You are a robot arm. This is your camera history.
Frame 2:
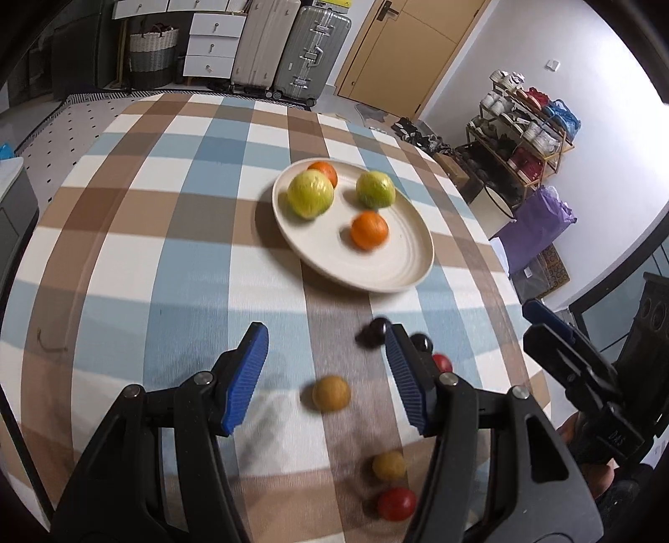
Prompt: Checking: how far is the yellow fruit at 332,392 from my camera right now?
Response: 16cm

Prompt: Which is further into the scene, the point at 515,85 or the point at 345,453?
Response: the point at 515,85

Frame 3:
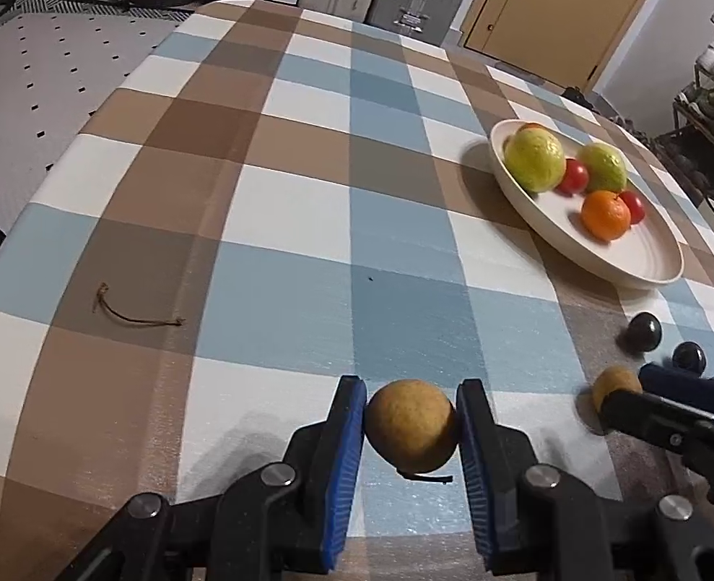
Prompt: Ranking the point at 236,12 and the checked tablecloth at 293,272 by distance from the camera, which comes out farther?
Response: the point at 236,12

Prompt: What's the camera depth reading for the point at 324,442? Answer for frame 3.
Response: 9cm

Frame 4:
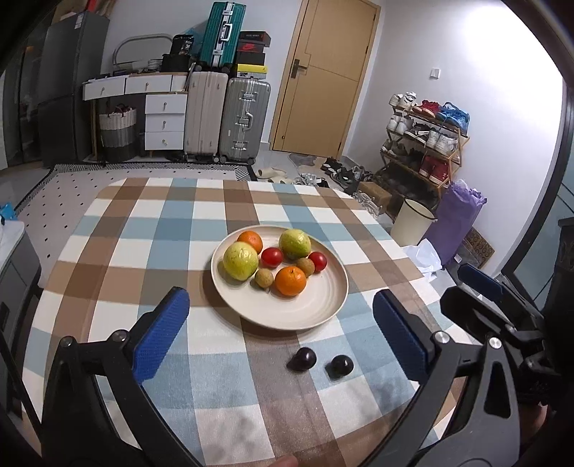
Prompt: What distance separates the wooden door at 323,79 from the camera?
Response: 196cm

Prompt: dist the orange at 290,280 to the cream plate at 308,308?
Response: 5cm

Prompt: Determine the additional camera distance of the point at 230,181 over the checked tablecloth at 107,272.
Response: 31cm

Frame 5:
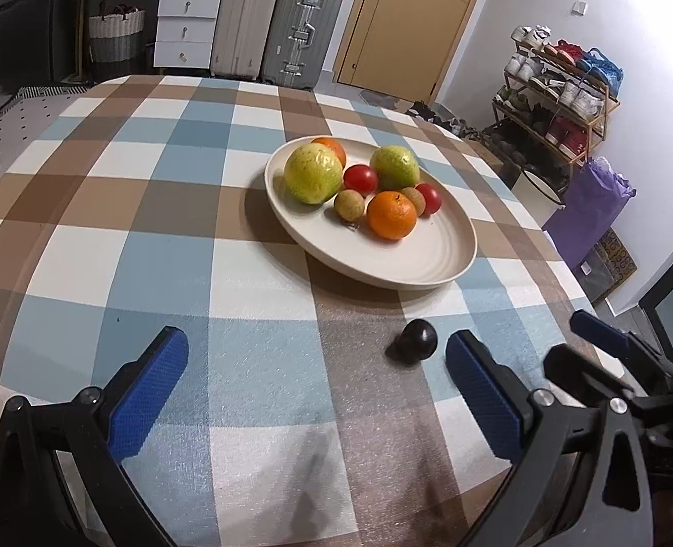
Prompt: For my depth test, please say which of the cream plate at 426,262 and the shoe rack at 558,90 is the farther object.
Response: the shoe rack

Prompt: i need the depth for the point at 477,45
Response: 175cm

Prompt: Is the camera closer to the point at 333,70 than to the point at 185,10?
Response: nope

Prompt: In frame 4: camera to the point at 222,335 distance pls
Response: 23cm

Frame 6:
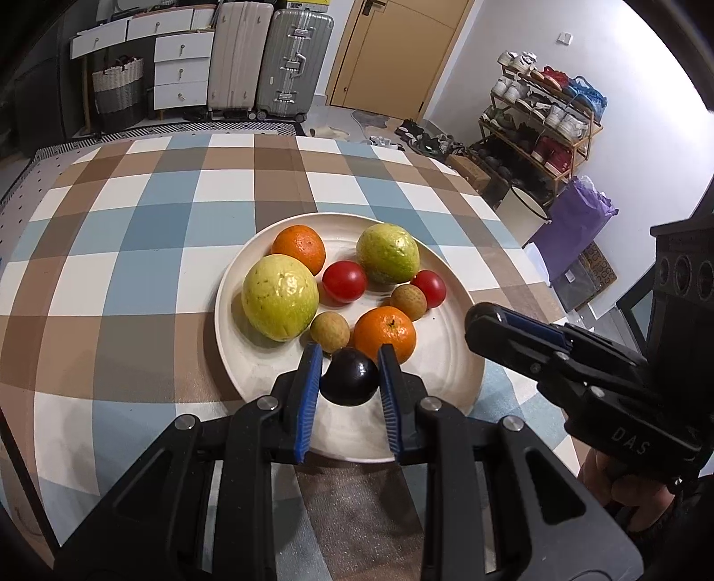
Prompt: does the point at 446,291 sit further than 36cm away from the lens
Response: nope

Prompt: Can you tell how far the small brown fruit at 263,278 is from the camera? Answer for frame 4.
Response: 28cm

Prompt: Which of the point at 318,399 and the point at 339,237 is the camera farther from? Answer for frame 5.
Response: the point at 339,237

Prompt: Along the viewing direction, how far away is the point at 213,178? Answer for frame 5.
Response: 25cm

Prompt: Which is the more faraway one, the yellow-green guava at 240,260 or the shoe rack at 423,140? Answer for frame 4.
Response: the shoe rack

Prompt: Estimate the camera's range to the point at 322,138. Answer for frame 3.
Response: 29cm

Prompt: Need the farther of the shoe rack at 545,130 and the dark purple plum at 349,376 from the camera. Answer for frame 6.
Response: the shoe rack

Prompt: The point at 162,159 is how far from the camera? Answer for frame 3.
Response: 23cm

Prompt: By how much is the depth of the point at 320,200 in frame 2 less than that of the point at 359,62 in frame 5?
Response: 167cm

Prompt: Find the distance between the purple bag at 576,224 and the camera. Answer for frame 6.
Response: 93cm

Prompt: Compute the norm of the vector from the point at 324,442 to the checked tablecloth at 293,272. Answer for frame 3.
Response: 12cm

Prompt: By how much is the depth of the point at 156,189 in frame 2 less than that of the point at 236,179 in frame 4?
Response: 134cm

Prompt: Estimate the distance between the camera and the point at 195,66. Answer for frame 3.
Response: 31cm

